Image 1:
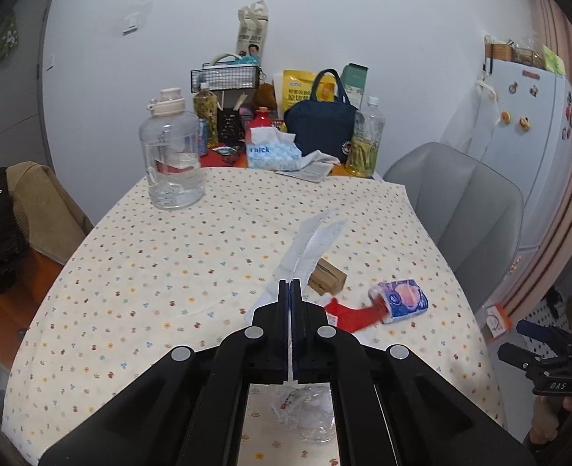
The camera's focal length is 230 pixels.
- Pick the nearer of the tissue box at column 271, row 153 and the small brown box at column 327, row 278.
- the small brown box
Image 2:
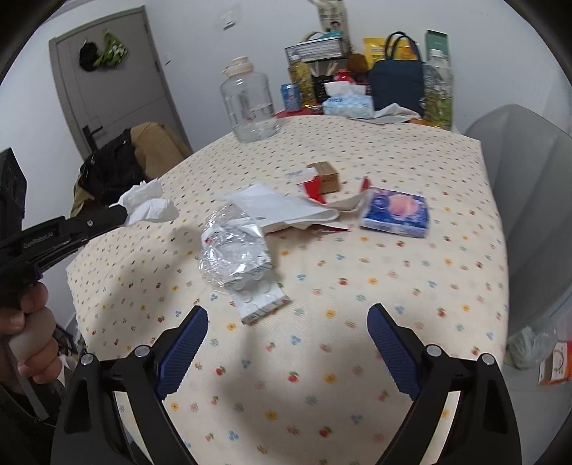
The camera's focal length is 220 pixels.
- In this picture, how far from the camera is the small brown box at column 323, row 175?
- 25.5 cm
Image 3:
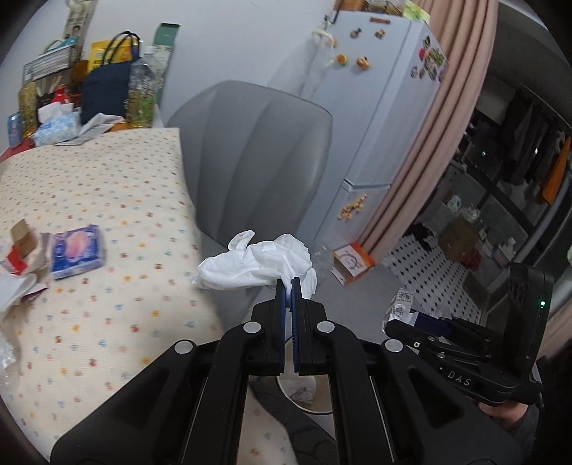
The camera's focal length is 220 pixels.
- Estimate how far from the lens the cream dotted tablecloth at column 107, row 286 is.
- 15.9 cm
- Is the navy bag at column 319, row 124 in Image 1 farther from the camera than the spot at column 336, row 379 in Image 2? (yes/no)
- yes
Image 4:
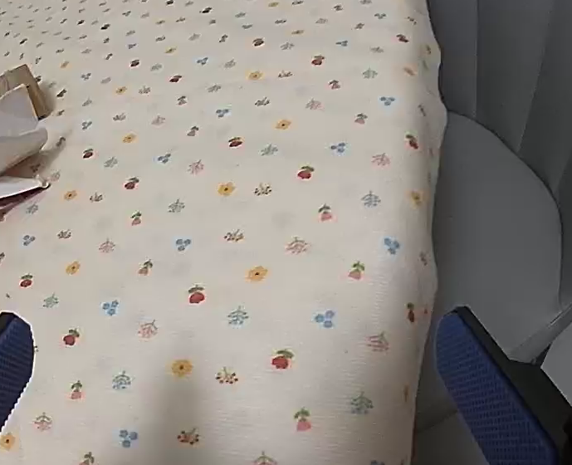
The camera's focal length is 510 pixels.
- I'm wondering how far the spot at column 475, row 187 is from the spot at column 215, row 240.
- 43.8 cm
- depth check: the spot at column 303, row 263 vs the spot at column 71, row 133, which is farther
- the spot at column 71, row 133
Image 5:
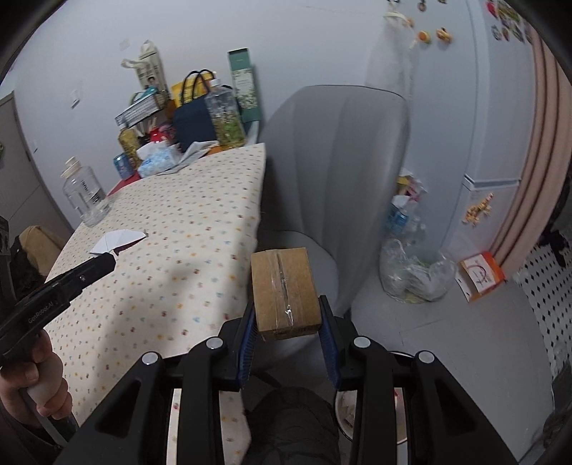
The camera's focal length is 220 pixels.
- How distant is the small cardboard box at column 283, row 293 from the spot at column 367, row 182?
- 33.3 cm
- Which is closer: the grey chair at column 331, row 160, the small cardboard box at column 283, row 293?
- the small cardboard box
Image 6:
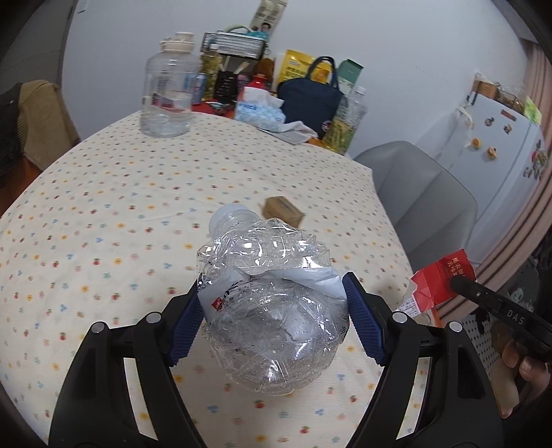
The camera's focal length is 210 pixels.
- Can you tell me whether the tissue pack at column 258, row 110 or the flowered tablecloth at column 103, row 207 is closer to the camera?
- the flowered tablecloth
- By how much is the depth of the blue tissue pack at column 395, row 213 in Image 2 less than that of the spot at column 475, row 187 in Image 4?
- 37.4 cm
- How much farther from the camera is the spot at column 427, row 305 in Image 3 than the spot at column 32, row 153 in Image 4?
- 106.2 cm
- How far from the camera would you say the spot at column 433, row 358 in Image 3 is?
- 11.5 cm
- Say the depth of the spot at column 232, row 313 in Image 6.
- 8.6 cm
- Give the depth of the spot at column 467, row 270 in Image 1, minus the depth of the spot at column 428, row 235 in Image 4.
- 27.0 cm
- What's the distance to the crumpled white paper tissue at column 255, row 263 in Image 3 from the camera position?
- 13.6 cm
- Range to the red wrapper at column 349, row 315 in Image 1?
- 26.2 cm
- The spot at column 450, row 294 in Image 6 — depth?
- 15.4 cm
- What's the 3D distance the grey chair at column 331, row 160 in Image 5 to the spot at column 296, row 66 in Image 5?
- 63.1 cm
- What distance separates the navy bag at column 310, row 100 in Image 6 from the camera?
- 59.3 cm
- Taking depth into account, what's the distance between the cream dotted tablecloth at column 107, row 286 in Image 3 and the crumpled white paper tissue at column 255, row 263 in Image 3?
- 16.4 cm
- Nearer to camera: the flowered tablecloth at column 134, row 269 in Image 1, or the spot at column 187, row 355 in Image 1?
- the spot at column 187, row 355 in Image 1
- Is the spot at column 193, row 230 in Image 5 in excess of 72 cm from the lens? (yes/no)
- no
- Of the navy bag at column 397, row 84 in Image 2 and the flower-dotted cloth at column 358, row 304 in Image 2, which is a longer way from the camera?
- the navy bag
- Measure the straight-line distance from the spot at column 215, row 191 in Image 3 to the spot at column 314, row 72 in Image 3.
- 81.7 cm
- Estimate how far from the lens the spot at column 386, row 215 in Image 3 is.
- 127.1 cm
